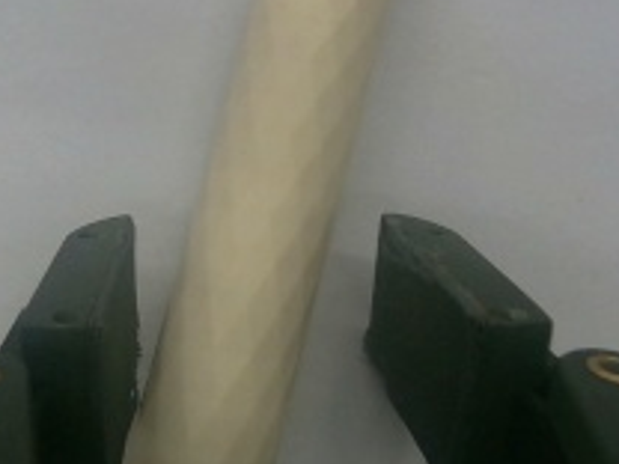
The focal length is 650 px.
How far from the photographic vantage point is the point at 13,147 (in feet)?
0.370

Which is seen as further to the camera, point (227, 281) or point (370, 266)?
point (370, 266)

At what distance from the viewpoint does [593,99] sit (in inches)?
5.21

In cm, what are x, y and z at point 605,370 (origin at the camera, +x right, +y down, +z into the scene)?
(2.9, 1.4, 6.9)

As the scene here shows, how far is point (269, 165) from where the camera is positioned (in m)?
0.094

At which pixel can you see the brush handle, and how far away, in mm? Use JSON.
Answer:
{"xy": [266, 242], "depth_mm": 95}

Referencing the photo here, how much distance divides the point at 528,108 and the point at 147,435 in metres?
0.093

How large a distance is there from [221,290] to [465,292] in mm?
33

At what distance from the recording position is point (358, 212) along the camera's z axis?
0.117 meters

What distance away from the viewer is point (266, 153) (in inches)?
3.63

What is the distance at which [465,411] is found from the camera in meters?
0.070

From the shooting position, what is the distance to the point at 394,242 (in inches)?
3.47

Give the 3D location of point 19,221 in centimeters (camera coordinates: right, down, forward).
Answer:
(-5.1, -0.2, 10.8)

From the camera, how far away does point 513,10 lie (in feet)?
0.451

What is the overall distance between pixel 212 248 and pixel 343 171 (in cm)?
2.2

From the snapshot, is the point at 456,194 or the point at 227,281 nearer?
the point at 227,281

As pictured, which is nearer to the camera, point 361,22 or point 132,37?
point 361,22

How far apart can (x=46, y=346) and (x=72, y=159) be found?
5.6 cm
